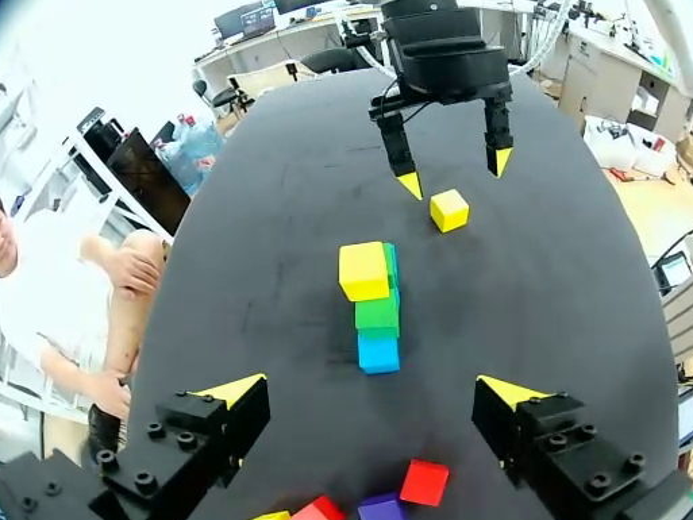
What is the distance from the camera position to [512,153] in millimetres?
340

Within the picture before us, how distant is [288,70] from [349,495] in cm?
160.2

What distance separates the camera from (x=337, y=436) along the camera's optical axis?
21.0 cm

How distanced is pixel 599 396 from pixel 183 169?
2.19 meters

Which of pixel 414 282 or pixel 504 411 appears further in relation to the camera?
pixel 414 282

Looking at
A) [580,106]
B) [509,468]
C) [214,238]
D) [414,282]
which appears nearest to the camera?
[509,468]

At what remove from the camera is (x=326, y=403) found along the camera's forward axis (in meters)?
0.23

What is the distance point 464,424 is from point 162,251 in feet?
2.51

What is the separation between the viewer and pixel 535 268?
246mm

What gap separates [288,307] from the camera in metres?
0.29

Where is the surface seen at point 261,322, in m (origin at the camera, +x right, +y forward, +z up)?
(-0.091, 0.288, -0.065)

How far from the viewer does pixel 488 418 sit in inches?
3.12

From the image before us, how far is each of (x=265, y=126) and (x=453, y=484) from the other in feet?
2.10

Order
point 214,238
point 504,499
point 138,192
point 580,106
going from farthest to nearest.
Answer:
point 138,192, point 580,106, point 214,238, point 504,499

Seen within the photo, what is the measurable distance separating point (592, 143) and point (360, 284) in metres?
1.93

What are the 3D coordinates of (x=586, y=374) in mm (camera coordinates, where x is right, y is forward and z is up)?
(219, 175, -103)

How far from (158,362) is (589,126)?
2.15 meters

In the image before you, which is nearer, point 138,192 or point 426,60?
point 426,60

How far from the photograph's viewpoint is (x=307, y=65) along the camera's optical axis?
1.35 metres

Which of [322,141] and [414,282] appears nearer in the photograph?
[414,282]

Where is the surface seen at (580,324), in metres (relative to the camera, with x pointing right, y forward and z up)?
(0.225, 0.201, -0.060)

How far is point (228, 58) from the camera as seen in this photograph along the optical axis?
227.4 centimetres

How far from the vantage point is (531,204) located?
287 millimetres
